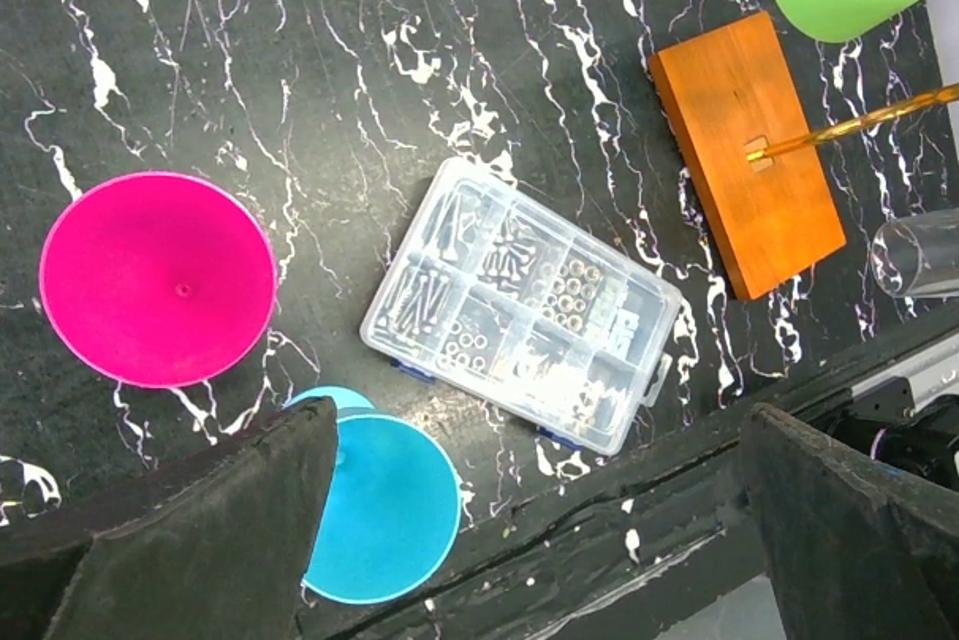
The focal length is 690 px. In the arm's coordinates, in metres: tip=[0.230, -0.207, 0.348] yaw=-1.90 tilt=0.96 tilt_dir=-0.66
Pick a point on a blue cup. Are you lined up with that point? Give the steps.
Blue cup: pixel (393, 501)
Spot straight below the gripper: (329, 363)
Gap right in the picture ~ 0.013 m
Gap up in the picture ~ -0.064 m
Picture right, in the arm's axes = (cos(yaw), sin(yaw)) = (cos(-1.90), sin(-1.90)) = (-0.323, -0.946)
Picture up, in the arm's axes = (-sin(yaw), cos(yaw)) = (0.946, -0.323)
Move = gap right * picture right + gap up * picture up = 0.013 * (-0.323, -0.946) + (-0.064) * (0.946, -0.323) = (-0.065, 0.008) m
New position = tip + move = (0.230, -0.207) + (-0.065, 0.008) = (0.165, -0.199) m
Length of the move = sqrt((-0.065)**2 + 0.008**2) = 0.065 m
Lined up (within 0.02 m)? 0.065 >= 0.02, so no
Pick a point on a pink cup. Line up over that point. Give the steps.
Pink cup: pixel (160, 281)
Spot straight below the gripper: (329, 363)
Gap right in the picture ~ -0.094 m
Gap up in the picture ~ 0.045 m
Picture right, in the arm's axes = (cos(yaw), sin(yaw)) = (cos(-1.90), sin(-1.90)) = (-0.323, -0.946)
Picture up, in the arm's axes = (-sin(yaw), cos(yaw)) = (0.946, -0.323)
Move = gap right * picture right + gap up * picture up = -0.094 * (-0.323, -0.946) + 0.045 * (0.946, -0.323) = (0.073, 0.074) m
New position = tip + move = (0.230, -0.207) + (0.073, 0.074) = (0.303, -0.133) m
Length of the move = sqrt(0.073**2 + 0.074**2) = 0.104 m
Lined up before the move (within 0.02 m)? 0.104 >= 0.02, so no
